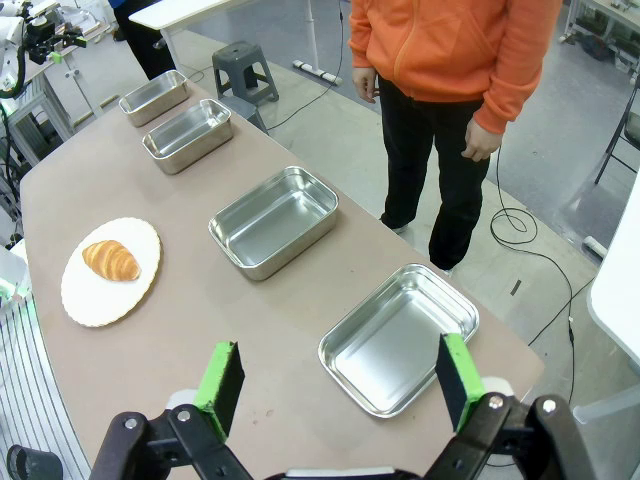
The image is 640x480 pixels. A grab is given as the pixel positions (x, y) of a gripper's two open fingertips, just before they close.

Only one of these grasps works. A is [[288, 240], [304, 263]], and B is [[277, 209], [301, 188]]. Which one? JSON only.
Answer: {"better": "A", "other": "misses"}

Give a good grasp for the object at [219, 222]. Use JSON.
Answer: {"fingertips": [[317, 213], [349, 205]]}

